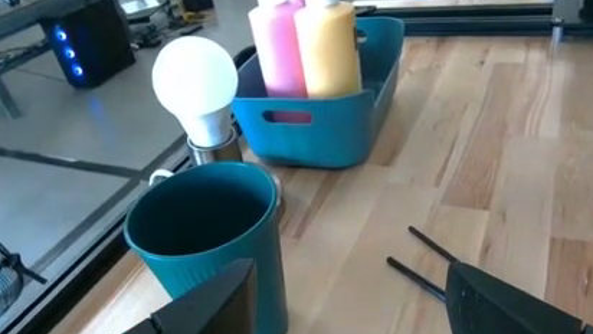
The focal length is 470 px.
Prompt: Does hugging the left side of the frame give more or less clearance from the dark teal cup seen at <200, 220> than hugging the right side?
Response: less

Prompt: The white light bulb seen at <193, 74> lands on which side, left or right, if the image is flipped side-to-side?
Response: right

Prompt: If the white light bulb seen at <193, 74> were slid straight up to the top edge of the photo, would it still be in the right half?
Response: no

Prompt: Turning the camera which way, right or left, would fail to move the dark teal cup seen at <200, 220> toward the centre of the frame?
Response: right

